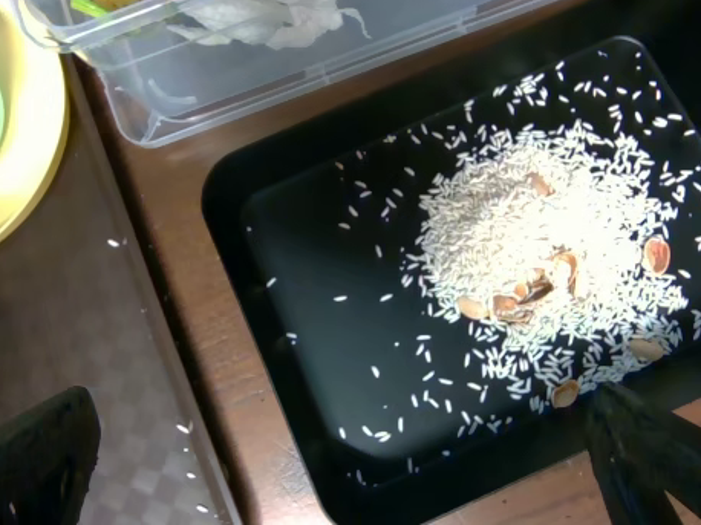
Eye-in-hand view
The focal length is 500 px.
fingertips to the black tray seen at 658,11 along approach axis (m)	0.219
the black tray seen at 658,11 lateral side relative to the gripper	right
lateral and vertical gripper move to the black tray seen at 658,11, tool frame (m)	right by 0.172, up by 0.077
